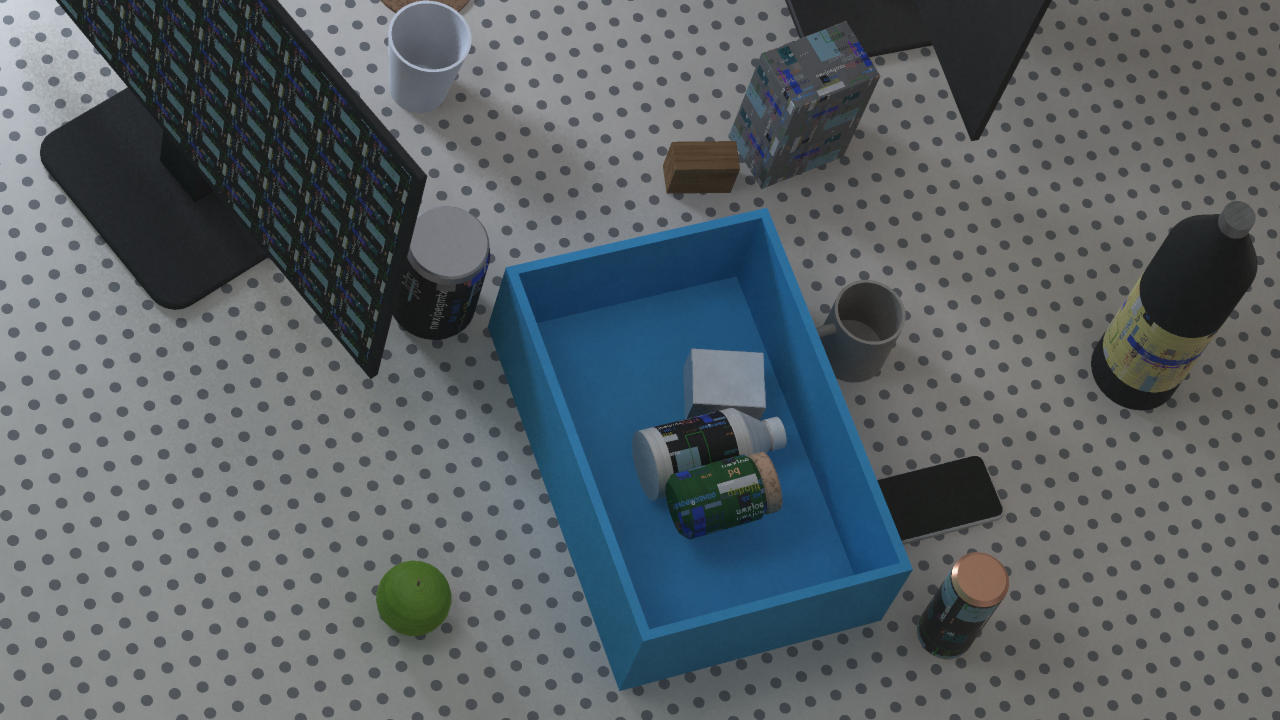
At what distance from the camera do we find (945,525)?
325.4 cm

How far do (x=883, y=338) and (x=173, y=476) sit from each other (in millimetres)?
692

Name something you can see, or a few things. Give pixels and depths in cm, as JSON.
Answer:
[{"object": "bottle", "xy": [1176, 308], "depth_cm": 318.4}, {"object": "mug", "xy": [862, 329], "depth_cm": 333.8}]

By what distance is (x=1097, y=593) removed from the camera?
3.26m

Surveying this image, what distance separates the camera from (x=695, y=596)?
318.2cm

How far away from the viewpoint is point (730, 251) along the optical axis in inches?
129.25

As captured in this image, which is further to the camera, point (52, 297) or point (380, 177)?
point (52, 297)

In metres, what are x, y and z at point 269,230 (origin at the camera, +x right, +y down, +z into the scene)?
(-0.333, -0.116, 3.123)

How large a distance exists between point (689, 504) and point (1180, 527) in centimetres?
50.6

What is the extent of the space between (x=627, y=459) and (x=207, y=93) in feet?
1.71

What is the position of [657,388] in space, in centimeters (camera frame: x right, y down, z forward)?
(1.6, 2.7, 327.1)

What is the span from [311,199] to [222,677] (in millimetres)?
432

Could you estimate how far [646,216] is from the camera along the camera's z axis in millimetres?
3356

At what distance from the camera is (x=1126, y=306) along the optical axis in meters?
3.27

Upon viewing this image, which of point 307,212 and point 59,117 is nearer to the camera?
point 307,212

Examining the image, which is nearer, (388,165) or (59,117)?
(388,165)

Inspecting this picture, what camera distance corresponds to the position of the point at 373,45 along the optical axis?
11.116 feet

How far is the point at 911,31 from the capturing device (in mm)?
3496
